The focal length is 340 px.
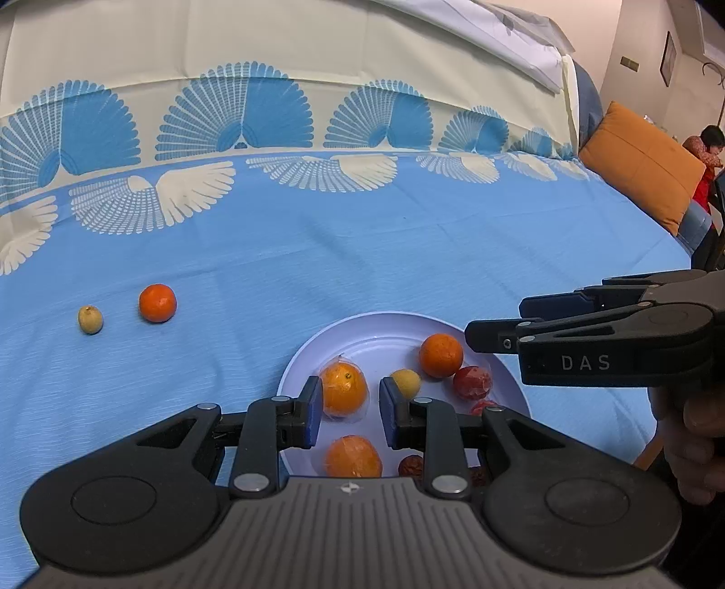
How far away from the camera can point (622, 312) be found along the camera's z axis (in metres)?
0.115

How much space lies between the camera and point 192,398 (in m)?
0.234

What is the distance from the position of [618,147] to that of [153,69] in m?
1.534

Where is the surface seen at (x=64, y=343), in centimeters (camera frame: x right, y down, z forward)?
(-27.8, 3.9, 23.4)

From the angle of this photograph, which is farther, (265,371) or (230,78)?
(230,78)

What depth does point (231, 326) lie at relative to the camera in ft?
0.961

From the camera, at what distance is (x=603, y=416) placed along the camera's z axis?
265 mm

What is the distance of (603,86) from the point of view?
1.059 m

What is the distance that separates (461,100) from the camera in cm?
67.8

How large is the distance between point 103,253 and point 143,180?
0.164 meters

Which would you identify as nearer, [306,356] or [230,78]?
[306,356]

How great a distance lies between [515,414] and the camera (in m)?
0.089

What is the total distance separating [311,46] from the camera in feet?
1.498

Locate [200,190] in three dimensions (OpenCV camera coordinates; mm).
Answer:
(-223, -165, 438)

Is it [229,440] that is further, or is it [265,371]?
[265,371]

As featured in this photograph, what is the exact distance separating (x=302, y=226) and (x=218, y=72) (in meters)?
0.303

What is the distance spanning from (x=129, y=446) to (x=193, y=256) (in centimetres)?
32.3
